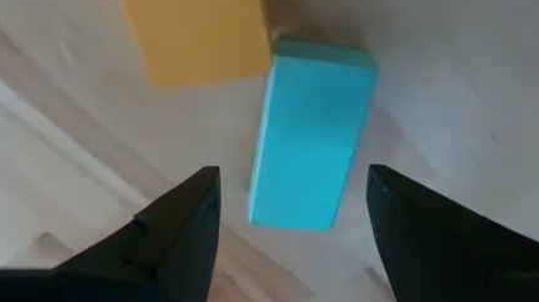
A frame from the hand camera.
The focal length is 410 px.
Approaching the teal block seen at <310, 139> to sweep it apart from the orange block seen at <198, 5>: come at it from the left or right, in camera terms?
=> left
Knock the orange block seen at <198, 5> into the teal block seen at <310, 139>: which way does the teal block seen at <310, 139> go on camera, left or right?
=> right
